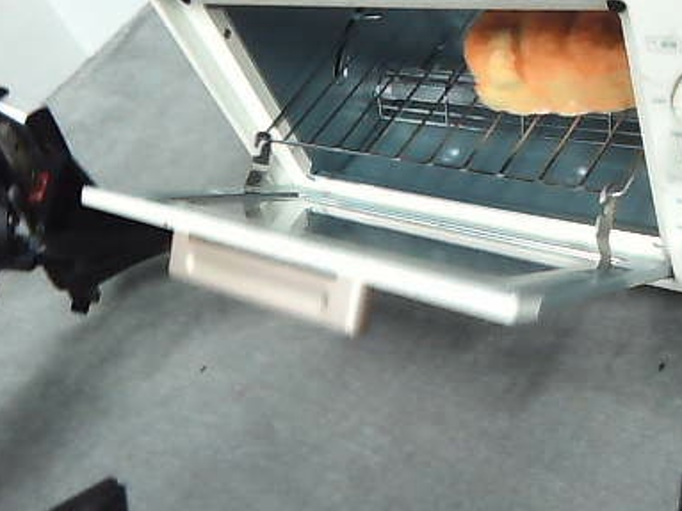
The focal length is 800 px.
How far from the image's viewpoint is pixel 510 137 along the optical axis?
1.819 feet

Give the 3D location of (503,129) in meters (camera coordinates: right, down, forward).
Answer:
(0.113, -0.089, 0.562)

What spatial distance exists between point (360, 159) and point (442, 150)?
63 millimetres

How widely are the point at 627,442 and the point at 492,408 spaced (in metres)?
0.08

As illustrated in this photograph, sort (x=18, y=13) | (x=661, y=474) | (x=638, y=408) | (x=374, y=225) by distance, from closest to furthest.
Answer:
(x=661, y=474), (x=638, y=408), (x=374, y=225), (x=18, y=13)

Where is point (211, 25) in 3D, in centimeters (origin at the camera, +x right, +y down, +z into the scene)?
(-7.5, -13.4, 49.0)

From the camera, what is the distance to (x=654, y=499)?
366 millimetres

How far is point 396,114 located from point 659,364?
287 millimetres

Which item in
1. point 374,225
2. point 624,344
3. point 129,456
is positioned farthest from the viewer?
point 374,225

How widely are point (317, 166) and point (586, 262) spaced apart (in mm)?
215

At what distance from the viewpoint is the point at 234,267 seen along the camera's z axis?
15.54 inches

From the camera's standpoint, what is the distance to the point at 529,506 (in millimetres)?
388

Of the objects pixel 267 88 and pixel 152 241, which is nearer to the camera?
pixel 267 88

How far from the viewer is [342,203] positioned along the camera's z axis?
1.842 feet

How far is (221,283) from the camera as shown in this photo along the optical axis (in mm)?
402

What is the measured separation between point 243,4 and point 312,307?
18.8cm

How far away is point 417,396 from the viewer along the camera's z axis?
46.3 cm

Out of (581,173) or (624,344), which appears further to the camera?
(581,173)

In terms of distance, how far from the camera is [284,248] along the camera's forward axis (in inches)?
14.28

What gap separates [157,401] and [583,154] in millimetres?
326

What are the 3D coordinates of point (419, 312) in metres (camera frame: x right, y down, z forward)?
(0.050, 0.036, 0.506)

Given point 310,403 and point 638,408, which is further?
point 310,403

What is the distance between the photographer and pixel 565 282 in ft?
1.24
